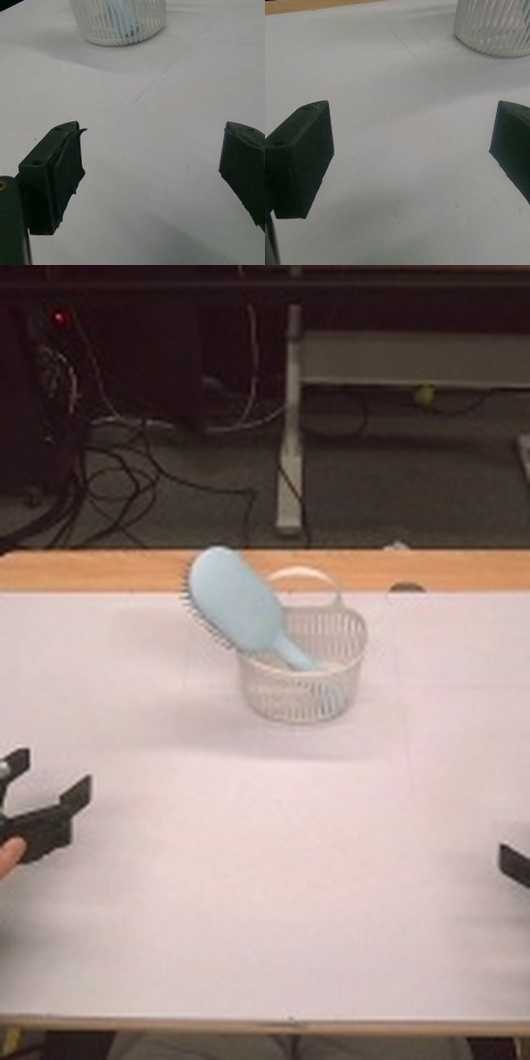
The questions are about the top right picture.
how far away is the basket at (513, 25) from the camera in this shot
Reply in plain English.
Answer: The basket at (513, 25) sits about 25.0 cm away.
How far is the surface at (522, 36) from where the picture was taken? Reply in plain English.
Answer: Estimated at 26.1 cm.
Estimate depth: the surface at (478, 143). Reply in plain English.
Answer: About 19.5 cm from the camera.
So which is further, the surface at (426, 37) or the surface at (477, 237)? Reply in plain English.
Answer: I'd go with the surface at (426, 37).
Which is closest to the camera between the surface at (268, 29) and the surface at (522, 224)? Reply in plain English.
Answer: The surface at (522, 224) is nearer.
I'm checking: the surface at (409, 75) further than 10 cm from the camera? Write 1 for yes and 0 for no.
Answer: 1
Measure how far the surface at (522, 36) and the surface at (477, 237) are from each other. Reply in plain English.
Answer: I get 22.6 cm.
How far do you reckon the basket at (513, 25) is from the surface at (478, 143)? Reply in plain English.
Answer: Best guess: 14.4 cm.
